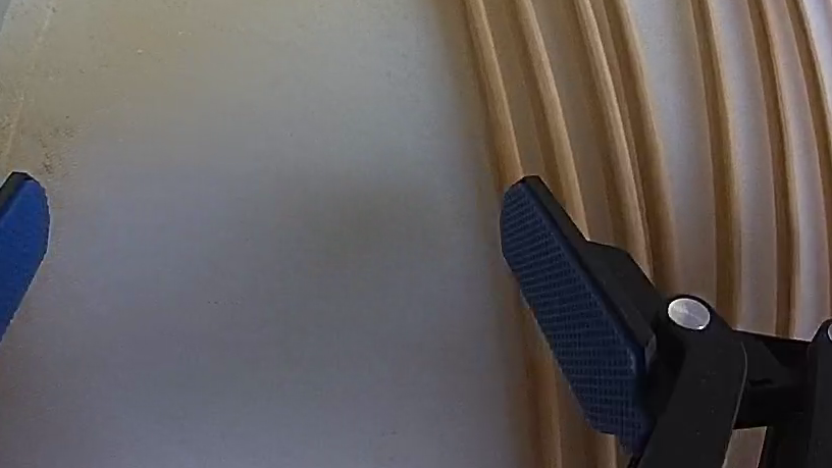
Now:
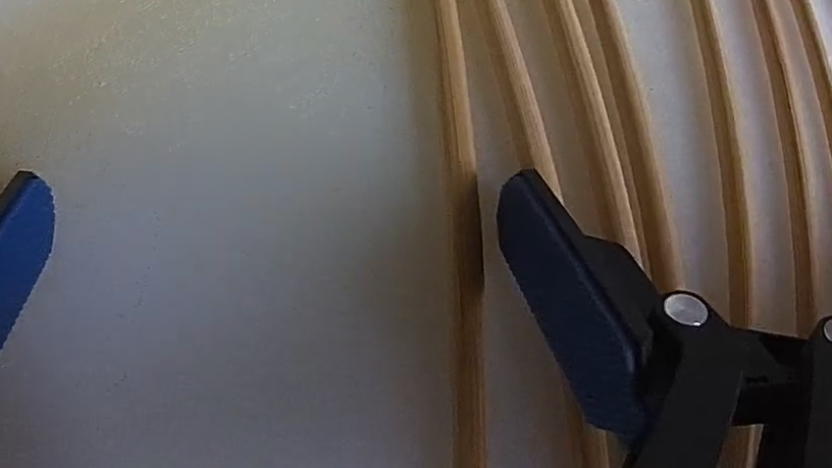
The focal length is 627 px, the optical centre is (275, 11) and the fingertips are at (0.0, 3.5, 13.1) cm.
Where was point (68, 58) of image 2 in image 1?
[137, 13]
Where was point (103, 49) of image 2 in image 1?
[168, 6]
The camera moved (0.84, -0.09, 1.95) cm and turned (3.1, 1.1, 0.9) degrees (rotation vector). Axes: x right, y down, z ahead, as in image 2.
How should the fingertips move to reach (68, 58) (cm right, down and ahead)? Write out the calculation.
In image 1: (137, 13)
Lens distortion: too large to triangulate
Depth by eye ≈ 13.8 cm
Right of the camera ≈ -4.8 cm
Down from the camera ≈ 1.1 cm
From the fingertips = (right, down, depth) − fingertips = (-4.8, 1.1, 13.8) − (0.0, 3.5, 13.1) = (-4.8, -2.4, 0.7) cm
Would closing now pinch that exact spot? no
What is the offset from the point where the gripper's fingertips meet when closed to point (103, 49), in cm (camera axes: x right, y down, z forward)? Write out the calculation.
In image 1: (168, 6)
Lens distortion: small
Without the rotation = (168, 6) rotated by (-3.1, -1.1, -0.9) degrees = (156, 42)
Shift in x = 156 − 103 = 53 px
Pixels from centre = 156 − 275 = -119 px
Depth = (focal length × move right − pixels from centre × move ahead) ÷ shift = (627 × 0.84 − (-119) × 1.95) ÷ 53 = (526.68 − (-232.05)) ÷ 53 = 758.73 ÷ 53 = 14.3 cm
Right of the camera = (x − centre x) × depth ÷ focal length = (103 − 275) × 14.3 ÷ 627 = -3.9 cm
Down from the camera = (y − centre y) × depth ÷ focal length = (49 − 11) × 14.3 ÷ 627 = 0.9 cm
From the fingertips = (right, down, depth) − fingertips = (-3.9, 0.9, 14.3) − (0.0, 3.5, 13.1) = (-3.9, -2.6, 1.2) cm
Would closing now pinch that exact spot? no
